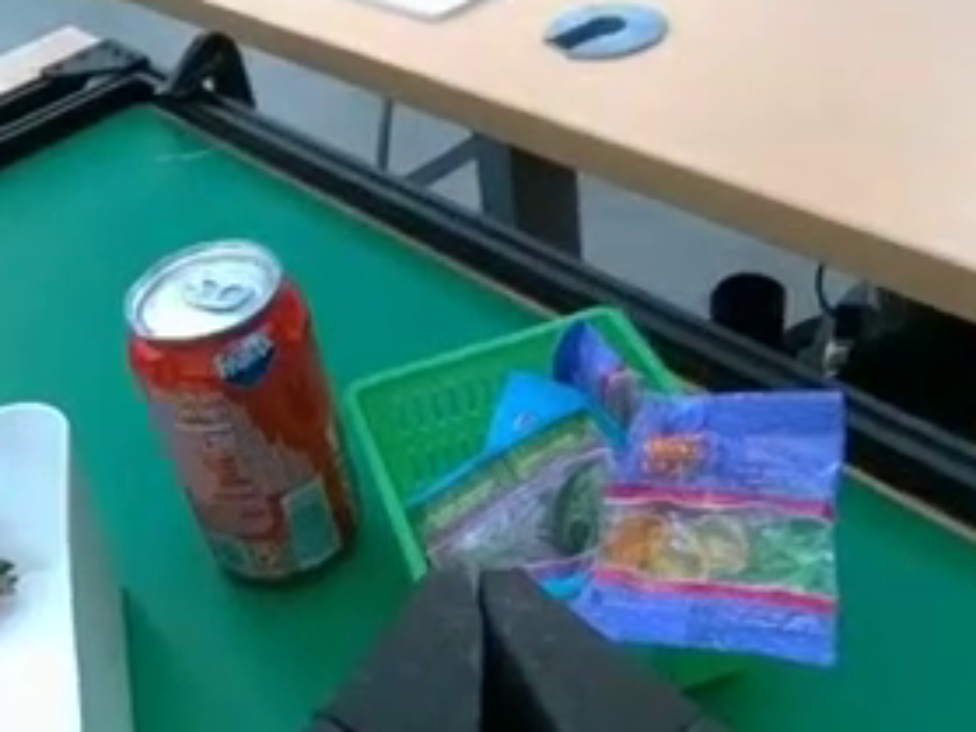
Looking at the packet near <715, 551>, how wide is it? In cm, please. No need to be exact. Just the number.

7

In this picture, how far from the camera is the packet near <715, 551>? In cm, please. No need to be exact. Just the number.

34

